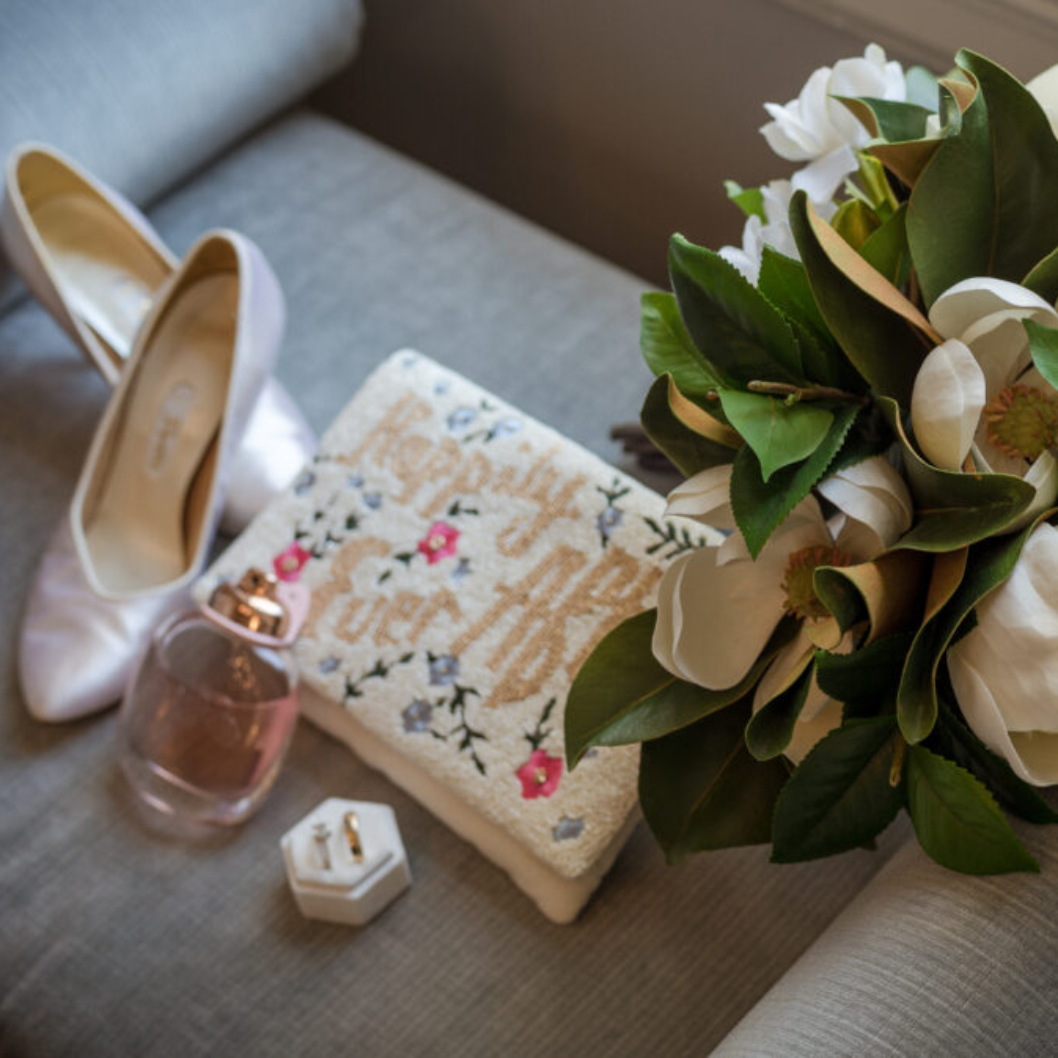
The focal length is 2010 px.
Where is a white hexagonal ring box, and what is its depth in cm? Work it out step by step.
Location: (345, 860)
Edges: (305, 915), (387, 805)
Span in pixels = sqrt((387 - 305)**2 + (915 - 805)**2) = 137 px
Actual span ~ 5.7 cm
Distance = focal length * actual span / span in pixels = 2010 * 5.7 / 137 = 83.6 cm
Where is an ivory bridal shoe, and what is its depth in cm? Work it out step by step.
Location: (154, 477)
Edges: (52, 719), (250, 246)
Span in pixels = sqrt((250 - 52)**2 + (719 - 246)**2) = 513 px
Actual span ~ 25.1 cm
Distance = focal length * actual span / span in pixels = 2010 * 25.1 / 513 = 98.3 cm
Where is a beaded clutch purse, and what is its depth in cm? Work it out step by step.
Location: (469, 610)
Edges: (382, 365), (576, 915)
Span in pixels = sqrt((576 - 382)**2 + (915 - 365)**2) = 583 px
Actual span ~ 25.6 cm
Distance = focal length * actual span / span in pixels = 2010 * 25.6 / 583 = 88.3 cm
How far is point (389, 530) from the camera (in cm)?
90.3
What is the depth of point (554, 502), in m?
0.90
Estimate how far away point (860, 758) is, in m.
0.68
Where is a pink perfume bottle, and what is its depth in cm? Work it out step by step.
Location: (216, 703)
Edges: (172, 811), (268, 574)
Span in pixels = sqrt((268 - 172)**2 + (811 - 574)**2) = 256 px
Actual span ~ 11.2 cm
Distance = focal length * actual span / span in pixels = 2010 * 11.2 / 256 = 87.9 cm
